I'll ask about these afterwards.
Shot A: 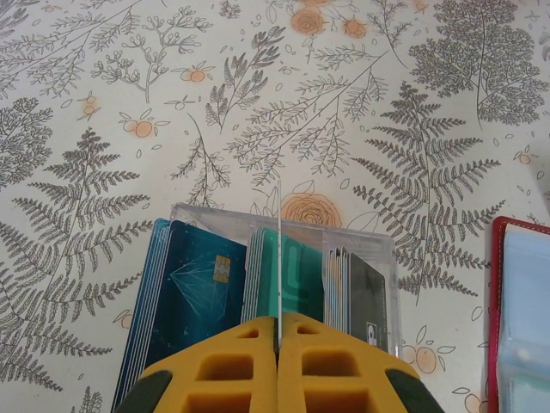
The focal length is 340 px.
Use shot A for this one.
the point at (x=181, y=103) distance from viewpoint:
9.5 inches
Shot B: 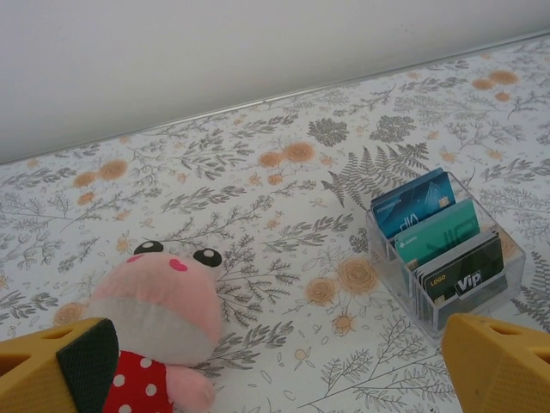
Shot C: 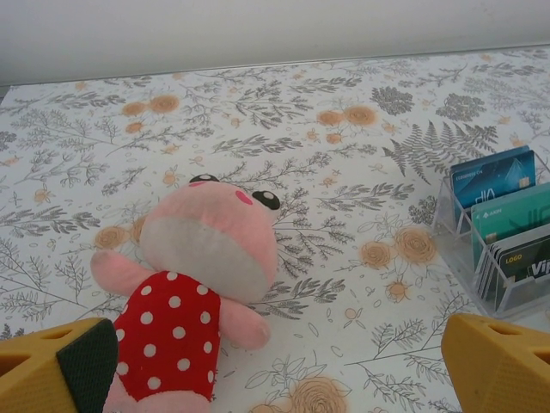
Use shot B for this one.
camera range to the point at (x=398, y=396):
10.8 inches
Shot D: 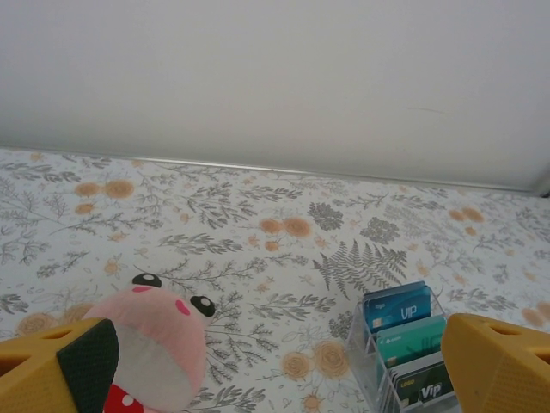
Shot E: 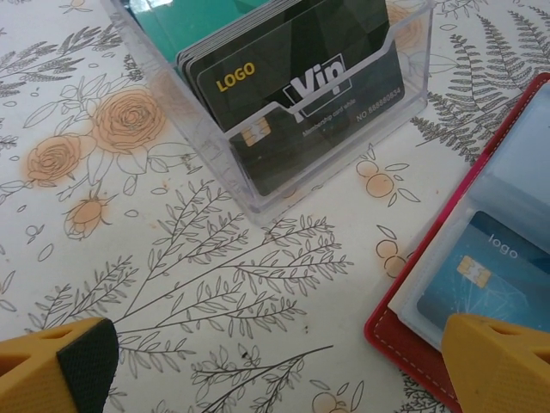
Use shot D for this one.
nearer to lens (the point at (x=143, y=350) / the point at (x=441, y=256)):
the point at (x=143, y=350)
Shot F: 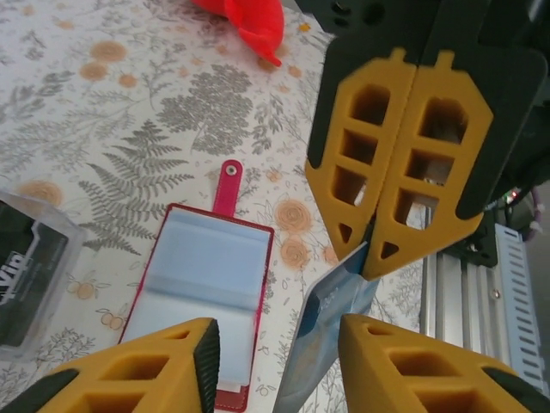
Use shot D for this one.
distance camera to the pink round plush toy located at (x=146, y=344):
10.1 inches
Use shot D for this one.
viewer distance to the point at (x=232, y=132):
23.5 inches
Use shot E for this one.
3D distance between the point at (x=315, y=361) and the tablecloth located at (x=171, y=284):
2.5 inches
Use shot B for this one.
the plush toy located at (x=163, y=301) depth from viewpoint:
10.2 inches
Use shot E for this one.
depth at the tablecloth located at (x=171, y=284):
5.5 inches
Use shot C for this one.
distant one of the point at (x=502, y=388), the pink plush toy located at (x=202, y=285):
the pink plush toy located at (x=202, y=285)
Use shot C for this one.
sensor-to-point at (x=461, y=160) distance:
15.5 inches
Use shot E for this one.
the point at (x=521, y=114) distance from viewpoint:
6.1 inches
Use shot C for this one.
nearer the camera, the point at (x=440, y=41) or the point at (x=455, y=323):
the point at (x=455, y=323)
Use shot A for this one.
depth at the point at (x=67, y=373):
6.8 inches
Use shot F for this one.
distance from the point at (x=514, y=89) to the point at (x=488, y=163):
0.7 inches
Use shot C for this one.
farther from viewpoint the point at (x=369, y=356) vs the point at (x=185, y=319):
the point at (x=369, y=356)
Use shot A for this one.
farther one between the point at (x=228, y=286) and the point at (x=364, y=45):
the point at (x=364, y=45)
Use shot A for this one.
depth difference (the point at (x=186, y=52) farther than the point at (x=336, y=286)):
4.8 inches
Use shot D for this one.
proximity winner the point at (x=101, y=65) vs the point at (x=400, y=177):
the point at (x=101, y=65)
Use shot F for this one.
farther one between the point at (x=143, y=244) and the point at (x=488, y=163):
the point at (x=143, y=244)
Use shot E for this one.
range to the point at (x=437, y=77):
6.9 inches
